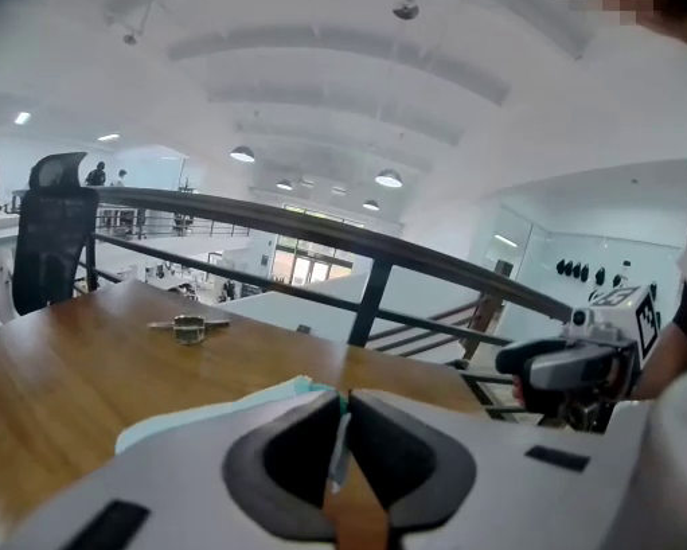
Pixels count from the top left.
**Question:** Camera-to-point at (391, 387) range?
**Answer:** 0.36 meters.

**Question:** How far is the point at (273, 123) located from the point at (398, 137)?
**Answer:** 2.81 meters.

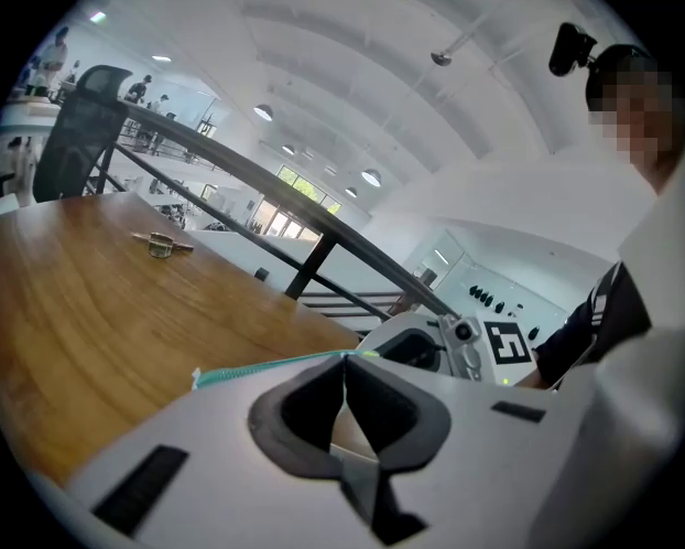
**Question:** Camera-to-point at (415, 154) range?
**Answer:** 3.30 meters.

**Question:** How far is the point at (366, 150) located from the point at (433, 143)?
**Answer:** 2.09 meters.

